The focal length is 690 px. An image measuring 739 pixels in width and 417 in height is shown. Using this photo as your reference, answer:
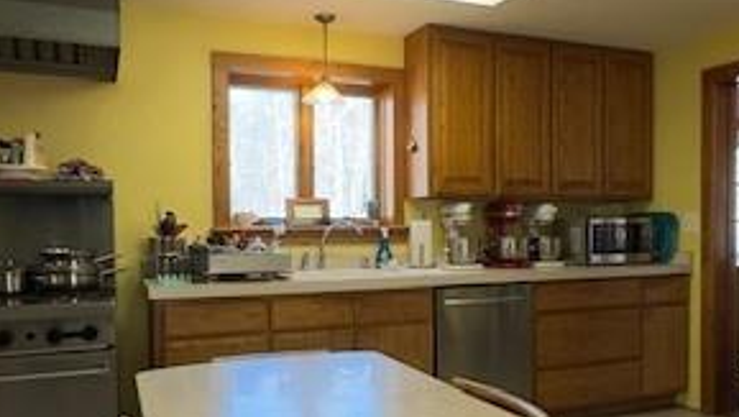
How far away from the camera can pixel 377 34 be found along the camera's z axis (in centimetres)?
404

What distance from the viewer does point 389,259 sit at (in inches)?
157

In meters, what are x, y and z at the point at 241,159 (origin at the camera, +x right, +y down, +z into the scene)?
(-0.70, -0.26, 3.86)

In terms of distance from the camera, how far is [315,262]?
152 inches

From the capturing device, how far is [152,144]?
3.58 m

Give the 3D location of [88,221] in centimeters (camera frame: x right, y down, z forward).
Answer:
(-134, 7, 333)

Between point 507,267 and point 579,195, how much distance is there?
0.69 meters

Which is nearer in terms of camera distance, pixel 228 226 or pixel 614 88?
pixel 228 226

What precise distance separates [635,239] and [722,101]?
95 centimetres

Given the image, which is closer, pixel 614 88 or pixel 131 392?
pixel 131 392

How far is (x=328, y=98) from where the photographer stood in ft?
11.6

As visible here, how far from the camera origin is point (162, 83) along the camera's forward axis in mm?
3604

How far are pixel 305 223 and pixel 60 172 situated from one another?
127 cm

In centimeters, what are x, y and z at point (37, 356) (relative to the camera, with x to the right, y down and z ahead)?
(-128, 58, 268)

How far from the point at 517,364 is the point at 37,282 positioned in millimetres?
2427

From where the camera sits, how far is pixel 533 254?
14.0 ft

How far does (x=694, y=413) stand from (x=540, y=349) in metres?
1.16

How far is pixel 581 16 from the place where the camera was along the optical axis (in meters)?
3.76

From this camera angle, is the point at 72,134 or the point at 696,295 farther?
the point at 696,295

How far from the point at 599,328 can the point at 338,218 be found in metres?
1.66

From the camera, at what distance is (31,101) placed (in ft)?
11.1
